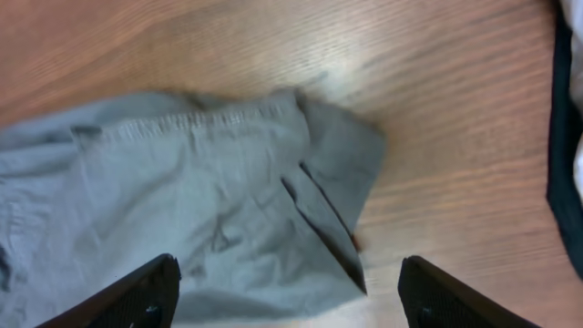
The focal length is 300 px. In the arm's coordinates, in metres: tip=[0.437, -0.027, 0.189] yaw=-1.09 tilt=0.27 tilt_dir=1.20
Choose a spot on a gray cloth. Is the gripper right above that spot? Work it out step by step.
Gray cloth: at (225, 183)
Spot straight below the gripper: (326, 154)
Gap right in the image ≈ -0.090 m
Gap up in the image ≈ -0.025 m
Image right, in the arm's axes = (cos(yaw), sin(yaw)) = (cos(-1.09), sin(-1.09)) = (0.462, -0.887)
Image up, in the arm's axes = (-sin(yaw), cos(yaw)) = (0.887, 0.462)
Move = gap right × image right + gap up × image up = -0.090 × (0.462, -0.887) + (-0.025) × (0.887, 0.462) = (-0.064, 0.068) m
Goal = tip + move = (0.437, -0.027) + (-0.064, 0.068) = (0.373, 0.041) m
Distance to move = √((-0.064)² + 0.068²) = 0.093 m
Lined up (within 0.02 m)? 0.093 ≥ 0.02, so no
